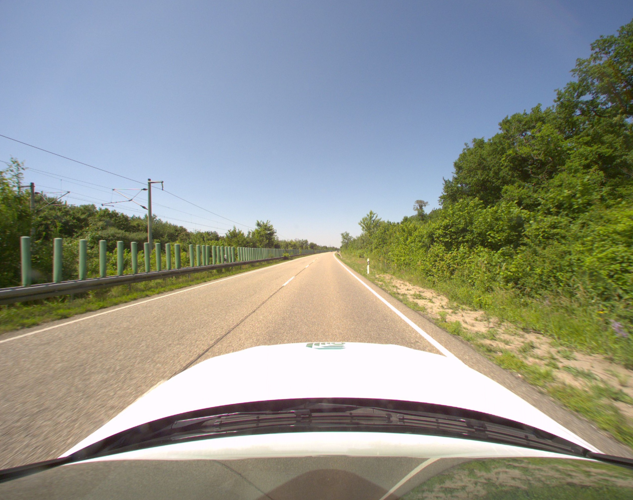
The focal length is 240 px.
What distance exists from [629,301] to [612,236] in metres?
1.32

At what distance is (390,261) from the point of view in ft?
65.0

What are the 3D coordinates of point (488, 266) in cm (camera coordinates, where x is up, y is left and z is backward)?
(-54, -555, -766)

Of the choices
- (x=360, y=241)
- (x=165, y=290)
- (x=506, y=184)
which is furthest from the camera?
(x=360, y=241)

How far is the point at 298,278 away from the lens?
537 inches

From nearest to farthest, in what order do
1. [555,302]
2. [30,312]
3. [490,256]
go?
[555,302] → [30,312] → [490,256]

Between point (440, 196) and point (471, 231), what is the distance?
28149mm

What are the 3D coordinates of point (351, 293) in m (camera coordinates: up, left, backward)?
(-1.55, -1.27, -8.70)

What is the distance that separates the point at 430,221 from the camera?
17311 mm

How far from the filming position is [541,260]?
590 centimetres

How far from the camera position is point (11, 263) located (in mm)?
8002

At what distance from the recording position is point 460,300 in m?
7.59

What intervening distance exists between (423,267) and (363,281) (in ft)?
11.6

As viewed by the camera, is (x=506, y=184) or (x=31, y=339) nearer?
(x=31, y=339)

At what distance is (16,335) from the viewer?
4529 mm

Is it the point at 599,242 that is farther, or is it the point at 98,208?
the point at 98,208

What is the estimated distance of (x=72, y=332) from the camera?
4.69 m

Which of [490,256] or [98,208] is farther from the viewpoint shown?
[98,208]

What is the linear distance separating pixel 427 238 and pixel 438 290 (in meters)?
4.73

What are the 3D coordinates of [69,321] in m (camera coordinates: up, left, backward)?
(-1.55, 5.39, -5.42)

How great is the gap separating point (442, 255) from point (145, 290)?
12910 millimetres

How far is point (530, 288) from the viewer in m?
6.05

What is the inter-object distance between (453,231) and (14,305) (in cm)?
1448
